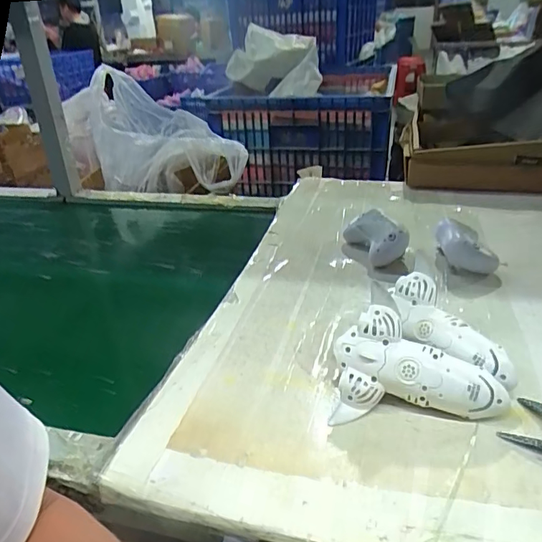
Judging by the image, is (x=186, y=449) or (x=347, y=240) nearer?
(x=186, y=449)

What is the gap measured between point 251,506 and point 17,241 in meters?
0.758

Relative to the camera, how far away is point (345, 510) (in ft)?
1.206

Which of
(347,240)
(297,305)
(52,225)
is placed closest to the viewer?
(297,305)

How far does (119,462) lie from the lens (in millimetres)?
414

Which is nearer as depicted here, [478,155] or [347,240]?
[347,240]

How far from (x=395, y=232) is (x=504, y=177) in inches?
14.30

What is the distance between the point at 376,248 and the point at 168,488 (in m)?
0.453

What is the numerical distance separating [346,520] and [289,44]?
6.404ft

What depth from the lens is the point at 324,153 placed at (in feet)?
5.137

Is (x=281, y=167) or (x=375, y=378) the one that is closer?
(x=375, y=378)

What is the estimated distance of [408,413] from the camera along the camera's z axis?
452 mm

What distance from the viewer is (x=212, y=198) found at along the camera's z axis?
1029 millimetres

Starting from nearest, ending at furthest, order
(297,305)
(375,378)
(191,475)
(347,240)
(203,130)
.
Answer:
(191,475) < (375,378) < (297,305) < (347,240) < (203,130)

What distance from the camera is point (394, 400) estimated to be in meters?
0.463

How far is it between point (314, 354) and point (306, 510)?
0.198 m

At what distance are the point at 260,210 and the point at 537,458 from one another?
27.46 inches

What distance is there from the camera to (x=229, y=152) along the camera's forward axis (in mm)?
1186

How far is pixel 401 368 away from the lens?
43.0 cm

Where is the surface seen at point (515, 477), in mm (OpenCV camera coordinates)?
(196, 166, 385)

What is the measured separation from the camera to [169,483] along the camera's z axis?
0.392 m

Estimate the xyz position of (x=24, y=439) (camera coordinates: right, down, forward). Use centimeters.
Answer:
(-16.4, 11.2, 32.0)

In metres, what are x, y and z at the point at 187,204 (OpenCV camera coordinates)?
(-0.181, -0.143, 1.039)
